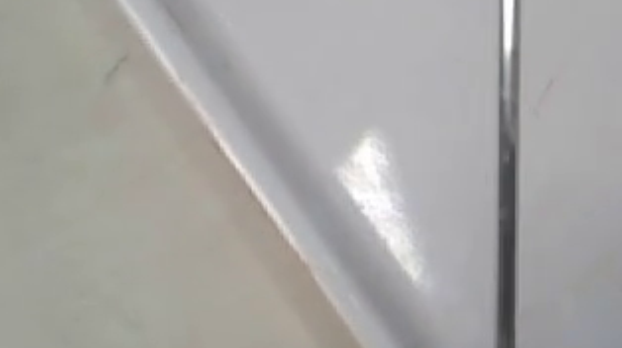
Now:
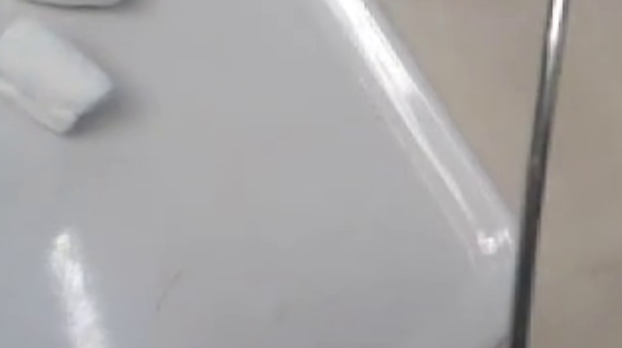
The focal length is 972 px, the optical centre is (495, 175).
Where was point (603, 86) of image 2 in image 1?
out of view
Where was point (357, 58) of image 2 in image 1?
out of view
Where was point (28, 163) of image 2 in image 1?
out of view
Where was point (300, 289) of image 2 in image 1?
out of view
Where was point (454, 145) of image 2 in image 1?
out of view
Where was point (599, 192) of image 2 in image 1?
out of view
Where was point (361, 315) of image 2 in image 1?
out of view
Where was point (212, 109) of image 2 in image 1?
out of view
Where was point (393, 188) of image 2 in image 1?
out of view
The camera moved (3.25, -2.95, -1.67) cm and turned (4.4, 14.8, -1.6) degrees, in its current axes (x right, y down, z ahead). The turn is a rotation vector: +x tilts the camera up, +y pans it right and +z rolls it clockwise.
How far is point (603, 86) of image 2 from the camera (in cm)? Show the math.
Match in image 1: out of view, so can't triangulate
Depth by eye ≈ 38.0 cm
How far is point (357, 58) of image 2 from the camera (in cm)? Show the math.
Match in image 1: out of view, so can't triangulate
Depth by eye ≈ 30.0 cm
